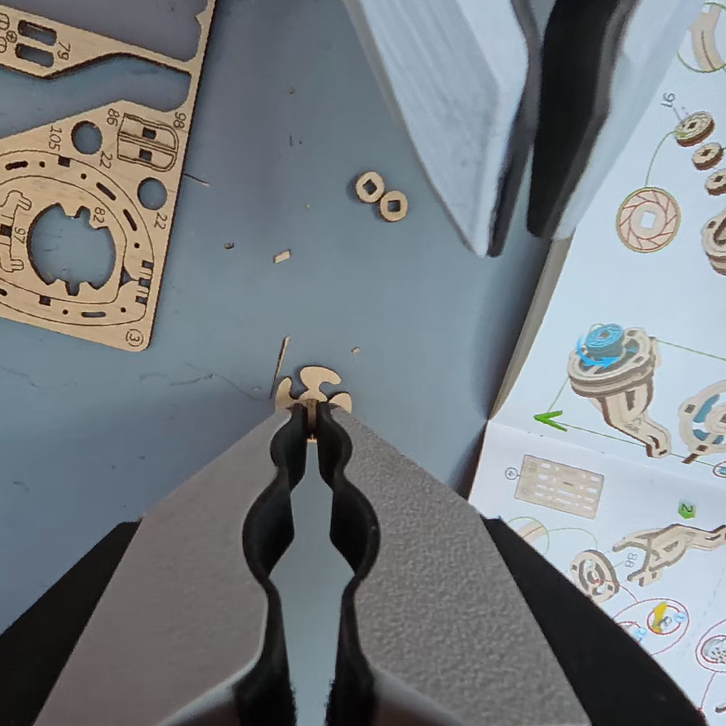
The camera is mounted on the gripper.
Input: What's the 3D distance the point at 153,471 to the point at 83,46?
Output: 10.9 cm
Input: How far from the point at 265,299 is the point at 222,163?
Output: 3.6 cm
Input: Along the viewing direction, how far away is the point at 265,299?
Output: 16.3 cm
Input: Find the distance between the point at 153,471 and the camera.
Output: 16.5 cm
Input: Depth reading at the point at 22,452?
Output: 16.3 cm
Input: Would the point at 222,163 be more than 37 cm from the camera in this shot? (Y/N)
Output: N
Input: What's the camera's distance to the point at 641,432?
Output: 16.1 cm
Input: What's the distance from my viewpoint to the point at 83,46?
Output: 15.1 cm
